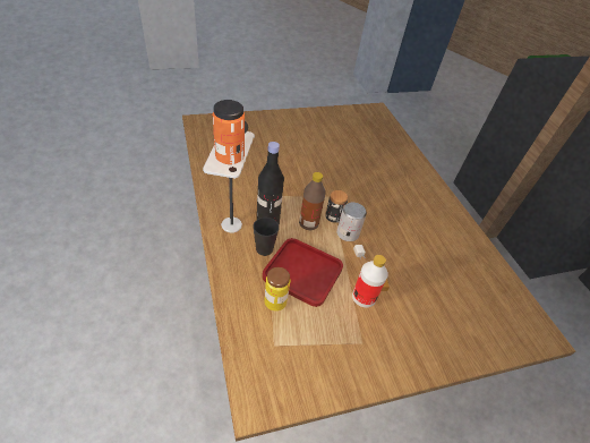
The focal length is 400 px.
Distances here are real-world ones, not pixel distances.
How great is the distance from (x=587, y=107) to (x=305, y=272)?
57.87 inches

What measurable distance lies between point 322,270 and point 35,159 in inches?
83.55

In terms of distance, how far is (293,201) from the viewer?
1377mm

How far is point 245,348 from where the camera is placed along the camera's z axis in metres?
0.985

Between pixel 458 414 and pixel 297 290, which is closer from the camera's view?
pixel 297 290

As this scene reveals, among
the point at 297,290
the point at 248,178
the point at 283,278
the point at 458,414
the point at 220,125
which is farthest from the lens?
the point at 458,414

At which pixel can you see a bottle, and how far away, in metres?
(271, 186), 1.136 metres

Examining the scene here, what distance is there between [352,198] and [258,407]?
0.787 metres

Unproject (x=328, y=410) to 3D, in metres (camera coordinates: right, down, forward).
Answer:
(0.079, 0.438, 0.900)

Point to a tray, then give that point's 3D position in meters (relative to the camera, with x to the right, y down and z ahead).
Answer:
[306, 271], at (0.033, 0.148, 1.168)

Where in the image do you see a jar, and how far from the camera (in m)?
(335,205), 1.263 m

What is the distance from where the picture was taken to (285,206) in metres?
1.354

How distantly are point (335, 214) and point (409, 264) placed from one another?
0.910 ft

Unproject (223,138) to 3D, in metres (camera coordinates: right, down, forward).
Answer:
(-0.171, -0.198, 0.957)

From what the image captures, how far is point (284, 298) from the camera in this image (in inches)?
40.60

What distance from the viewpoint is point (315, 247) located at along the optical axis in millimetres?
1240

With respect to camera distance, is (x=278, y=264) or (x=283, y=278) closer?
(x=283, y=278)

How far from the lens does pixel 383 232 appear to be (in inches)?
51.86

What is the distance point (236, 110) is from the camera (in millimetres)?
931

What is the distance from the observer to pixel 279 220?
49.98 inches
